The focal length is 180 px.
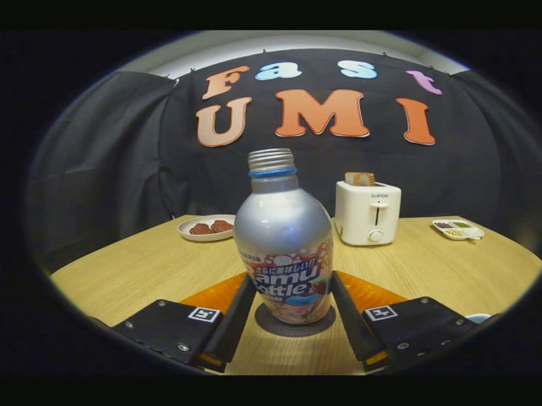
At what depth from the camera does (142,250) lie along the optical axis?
0.443 meters

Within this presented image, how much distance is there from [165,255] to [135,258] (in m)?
0.099

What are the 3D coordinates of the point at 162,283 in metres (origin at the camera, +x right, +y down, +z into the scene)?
(-0.223, 0.179, 0.291)

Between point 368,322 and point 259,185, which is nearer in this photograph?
point 368,322

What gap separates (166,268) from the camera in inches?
13.89

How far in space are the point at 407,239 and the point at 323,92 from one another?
781 mm

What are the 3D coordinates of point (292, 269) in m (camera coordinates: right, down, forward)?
(0.012, 0.046, 0.105)

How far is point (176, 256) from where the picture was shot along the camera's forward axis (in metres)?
0.415

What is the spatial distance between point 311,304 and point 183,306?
0.094 m

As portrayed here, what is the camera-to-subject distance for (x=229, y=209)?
99.4cm

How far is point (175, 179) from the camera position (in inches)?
42.10

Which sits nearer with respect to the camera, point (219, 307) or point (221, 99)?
point (219, 307)

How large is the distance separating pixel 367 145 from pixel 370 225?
49.4 cm

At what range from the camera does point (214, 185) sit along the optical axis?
100.1cm

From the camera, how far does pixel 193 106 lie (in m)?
0.940

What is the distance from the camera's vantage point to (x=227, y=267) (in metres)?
0.360

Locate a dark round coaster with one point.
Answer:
[294,327]

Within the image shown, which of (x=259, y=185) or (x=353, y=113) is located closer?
(x=259, y=185)
